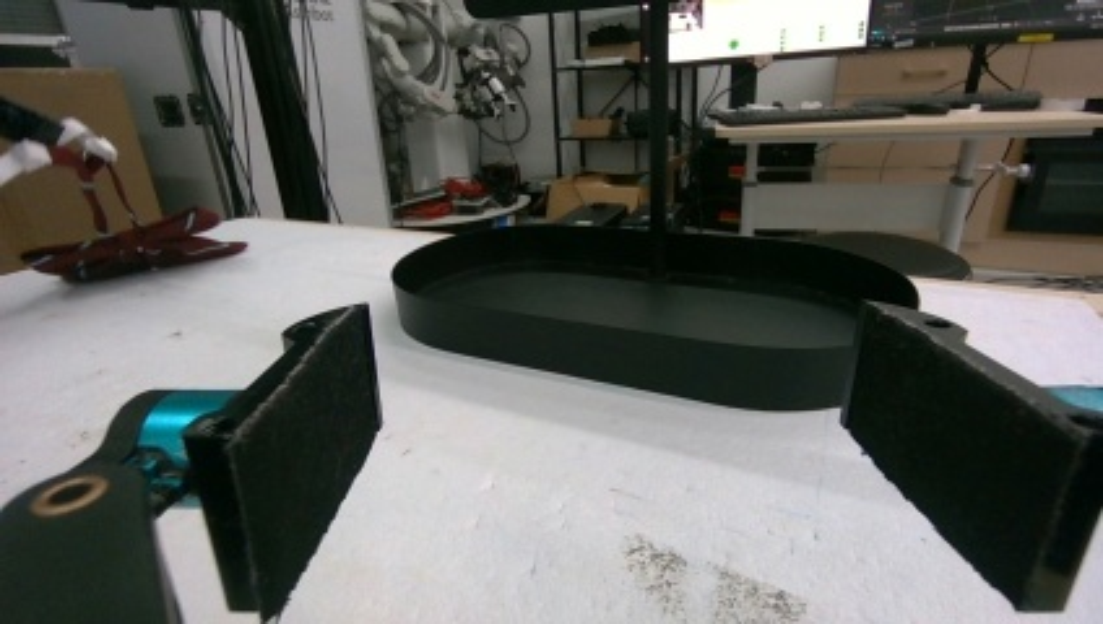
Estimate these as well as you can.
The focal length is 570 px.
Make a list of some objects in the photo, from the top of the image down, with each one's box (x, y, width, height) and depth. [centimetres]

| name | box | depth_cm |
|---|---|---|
| black metal shelf | [546, 10, 146, 167] | 321.7 |
| cardboard box | [583, 42, 60, 20] | 305.5 |
| cardboard box | [0, 68, 161, 205] | 147.1 |
| black keyboard | [853, 91, 190, 21] | 142.3 |
| black keyboard | [708, 107, 197, 20] | 143.3 |
| wooden desk | [715, 112, 388, 140] | 164.7 |
| cardboard box | [572, 117, 50, 21] | 311.0 |
| dark red bag | [21, 148, 226, 133] | 50.3 |
| cardboard box | [546, 156, 141, 65] | 277.9 |
| black oval tray | [393, 226, 525, 185] | 32.8 |

